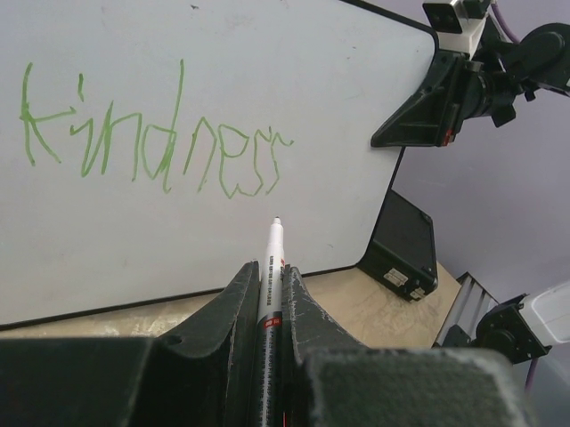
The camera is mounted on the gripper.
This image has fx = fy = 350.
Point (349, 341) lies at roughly 0.073 m from the camera.
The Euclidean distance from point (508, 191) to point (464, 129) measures 0.147 m.
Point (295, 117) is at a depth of 0.300 m.
